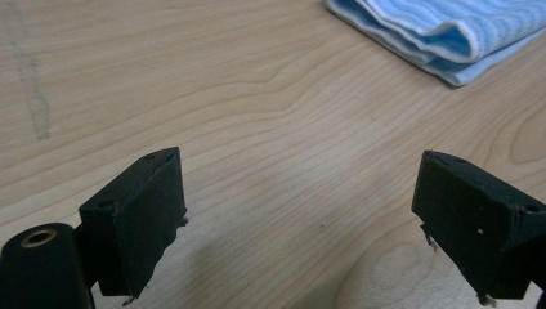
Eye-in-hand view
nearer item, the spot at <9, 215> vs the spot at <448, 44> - The spot at <9, 215>
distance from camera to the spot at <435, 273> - 113 millimeters
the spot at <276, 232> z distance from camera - 120 millimeters
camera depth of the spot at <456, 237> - 76 millimeters
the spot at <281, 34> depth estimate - 207 millimeters
